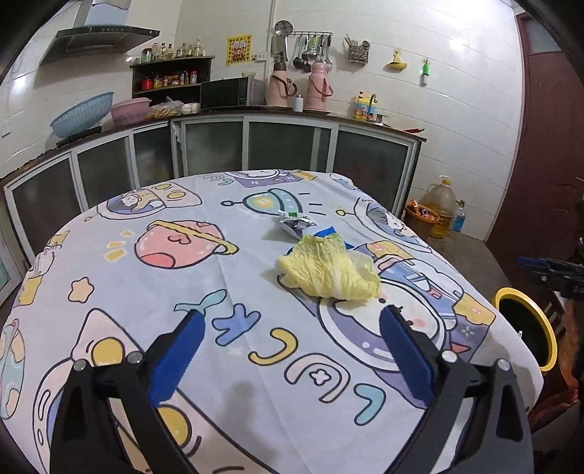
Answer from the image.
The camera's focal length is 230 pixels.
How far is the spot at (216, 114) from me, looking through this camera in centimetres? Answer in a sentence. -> The spot at (216, 114) is at a depth of 129.1 centimeters.
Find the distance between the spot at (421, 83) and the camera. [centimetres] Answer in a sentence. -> The camera's distance to the spot at (421, 83) comes out to 119.3 centimeters.
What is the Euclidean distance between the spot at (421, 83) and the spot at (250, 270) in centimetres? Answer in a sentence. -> distance from the spot at (421, 83) to the spot at (250, 270) is roughly 194.6 centimeters
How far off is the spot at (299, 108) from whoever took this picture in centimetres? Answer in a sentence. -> The spot at (299, 108) has a depth from the camera of 137.0 centimeters.
